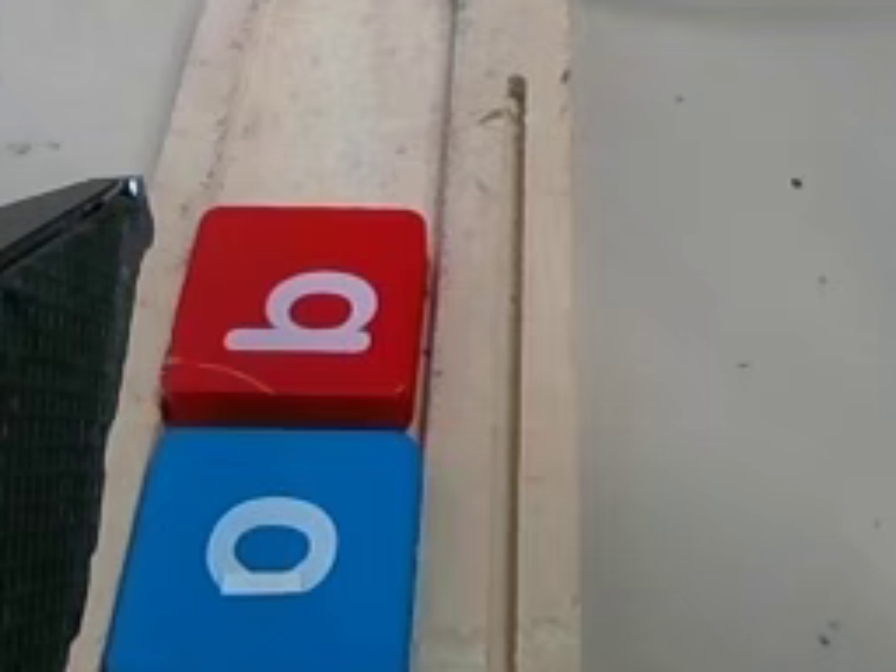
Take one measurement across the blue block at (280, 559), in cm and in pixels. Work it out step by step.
Real size ≈ 3.1 cm
Opposite edges: (136, 543), (414, 575)
Apparent size = √((414 − 136)² + (575 − 543)²) = 280 px
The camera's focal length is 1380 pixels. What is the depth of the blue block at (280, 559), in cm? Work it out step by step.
Distance from the camera = focal length × real size ÷ apparent size = 1380 × 3.1 ÷ 280 = 15.3 cm
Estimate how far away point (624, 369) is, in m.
0.182
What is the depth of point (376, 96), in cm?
21.8
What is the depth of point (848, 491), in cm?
16.8
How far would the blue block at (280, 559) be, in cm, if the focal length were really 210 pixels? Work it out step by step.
Distance from the camera = focal length × real size ÷ apparent size = 210 × 3.1 ÷ 280 = 2.3 cm
